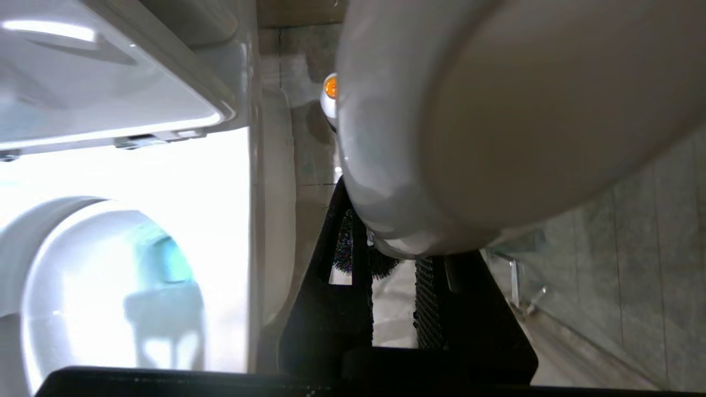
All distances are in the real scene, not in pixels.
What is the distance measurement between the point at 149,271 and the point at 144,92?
1.243 feet

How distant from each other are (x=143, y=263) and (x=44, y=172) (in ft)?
0.695

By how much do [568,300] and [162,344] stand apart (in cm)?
75.9

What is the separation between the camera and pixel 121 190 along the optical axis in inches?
14.92

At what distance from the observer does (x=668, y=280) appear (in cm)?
69.7

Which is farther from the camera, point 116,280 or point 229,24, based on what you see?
point 116,280

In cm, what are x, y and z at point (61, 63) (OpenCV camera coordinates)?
(-19.0, -8.8, 22.9)

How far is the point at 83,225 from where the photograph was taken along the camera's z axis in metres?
0.461

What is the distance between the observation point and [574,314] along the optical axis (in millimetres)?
713

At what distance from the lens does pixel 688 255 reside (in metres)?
0.701

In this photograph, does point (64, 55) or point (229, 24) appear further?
point (229, 24)

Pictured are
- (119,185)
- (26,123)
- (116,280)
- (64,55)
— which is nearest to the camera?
(64,55)

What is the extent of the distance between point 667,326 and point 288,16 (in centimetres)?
105.4

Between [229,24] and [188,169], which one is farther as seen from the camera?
[188,169]

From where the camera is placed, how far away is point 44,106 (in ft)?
0.916

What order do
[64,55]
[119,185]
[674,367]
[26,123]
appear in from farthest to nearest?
[674,367], [119,185], [26,123], [64,55]

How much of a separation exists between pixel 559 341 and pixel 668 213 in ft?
1.153

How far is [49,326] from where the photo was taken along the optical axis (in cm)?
47.2

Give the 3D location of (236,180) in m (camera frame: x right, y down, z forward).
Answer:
(-0.121, -0.019, 0.371)

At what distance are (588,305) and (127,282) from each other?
85.5 centimetres

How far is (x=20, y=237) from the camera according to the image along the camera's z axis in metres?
0.411

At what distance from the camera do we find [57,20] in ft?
0.629

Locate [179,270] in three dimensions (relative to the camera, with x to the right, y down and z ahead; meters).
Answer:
(-0.280, 0.118, 0.571)
